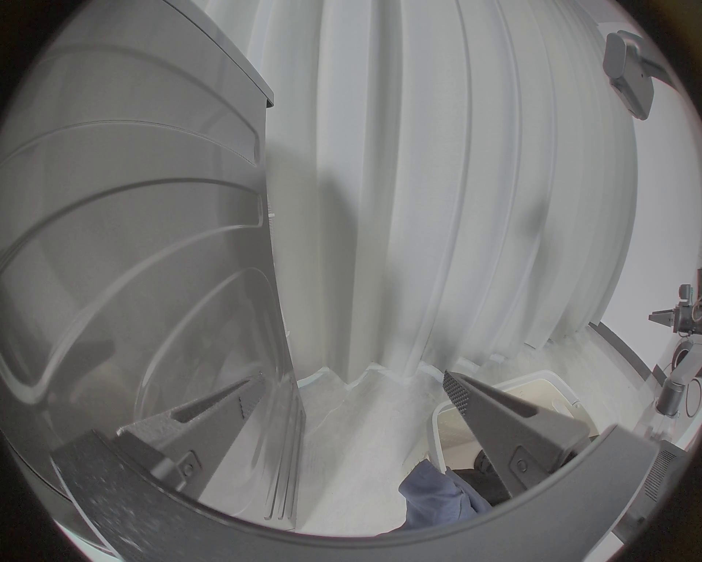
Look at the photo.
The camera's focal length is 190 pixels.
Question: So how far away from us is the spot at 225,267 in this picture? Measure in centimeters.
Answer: About 16.8 cm.

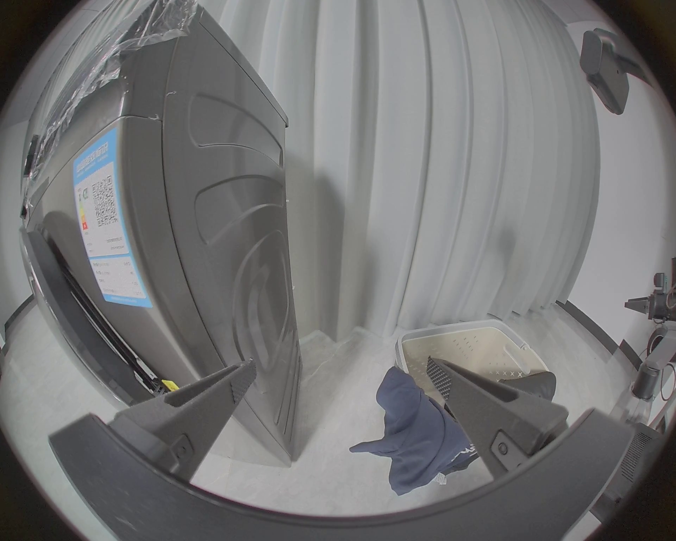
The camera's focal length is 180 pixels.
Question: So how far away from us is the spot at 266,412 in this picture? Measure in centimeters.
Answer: About 24.6 cm.

